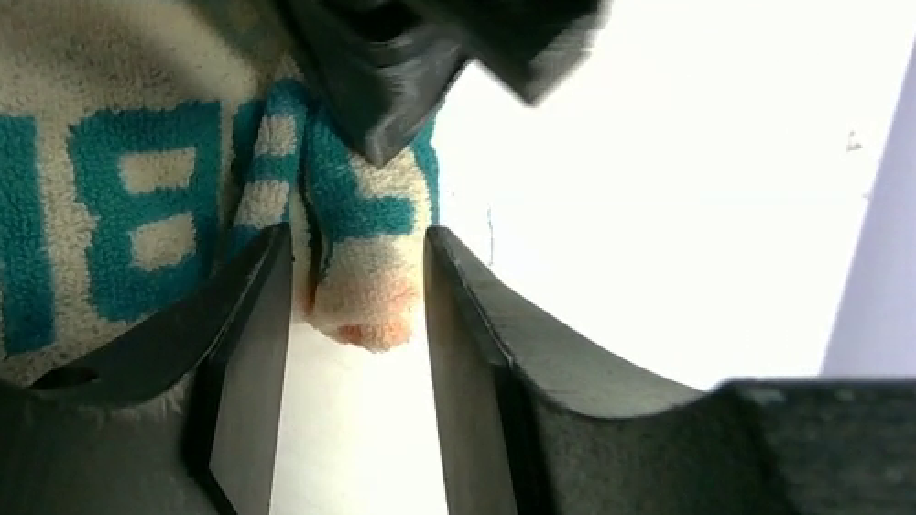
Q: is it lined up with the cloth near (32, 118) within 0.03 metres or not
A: no
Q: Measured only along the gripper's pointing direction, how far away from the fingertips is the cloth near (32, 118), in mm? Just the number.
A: 14
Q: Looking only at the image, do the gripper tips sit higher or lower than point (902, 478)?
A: higher
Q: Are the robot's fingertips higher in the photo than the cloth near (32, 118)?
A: no
